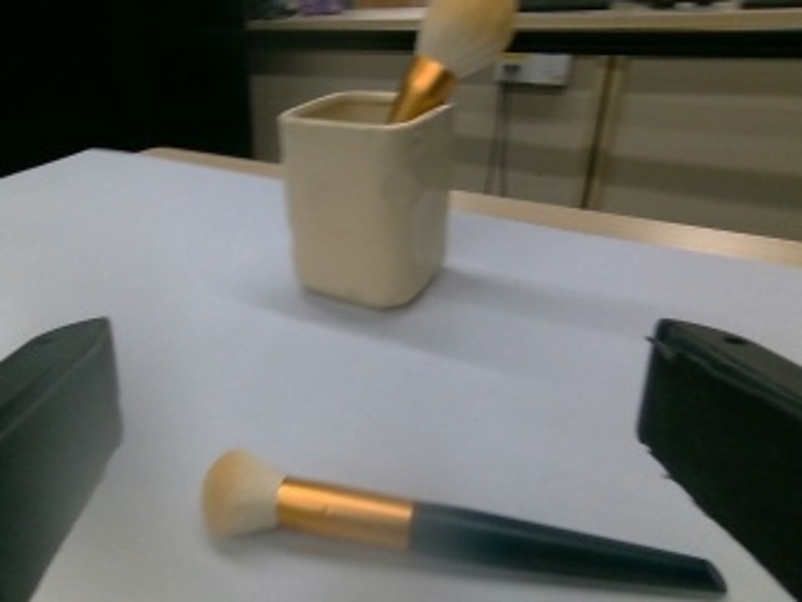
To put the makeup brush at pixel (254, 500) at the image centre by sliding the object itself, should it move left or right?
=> right
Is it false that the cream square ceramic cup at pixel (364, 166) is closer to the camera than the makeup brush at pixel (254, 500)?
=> yes
